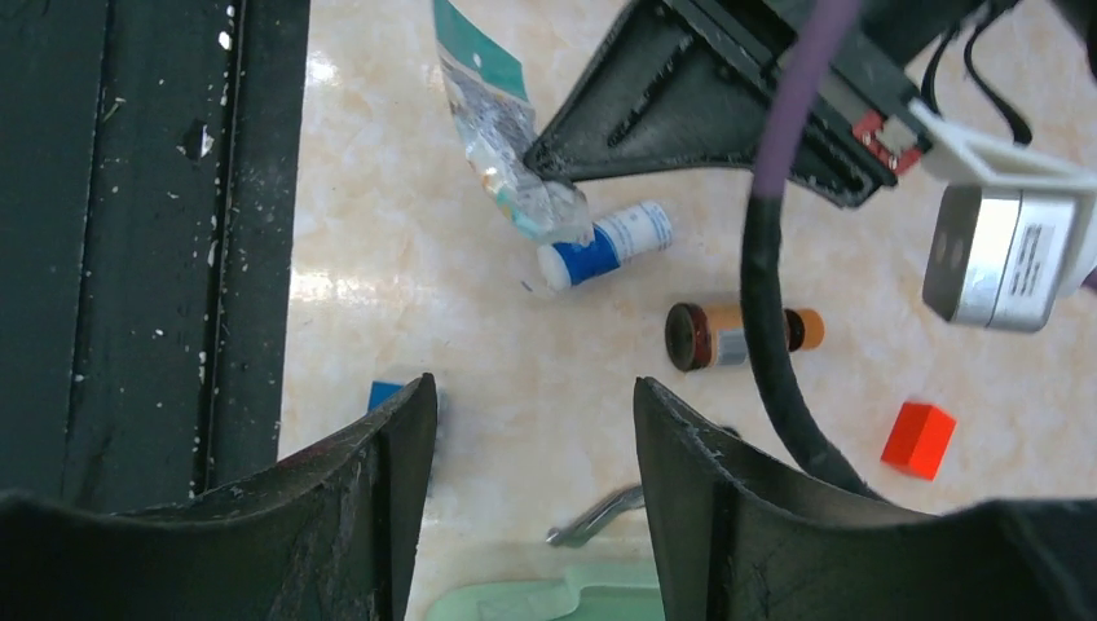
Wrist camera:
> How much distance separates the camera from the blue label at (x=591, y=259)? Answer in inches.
13.3 in
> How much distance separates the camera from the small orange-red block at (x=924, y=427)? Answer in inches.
15.6 in
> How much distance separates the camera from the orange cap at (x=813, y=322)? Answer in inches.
14.5 in
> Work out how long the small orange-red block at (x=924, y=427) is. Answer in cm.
5.3 cm
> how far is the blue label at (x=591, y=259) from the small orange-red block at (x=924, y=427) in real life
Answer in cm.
27.5 cm
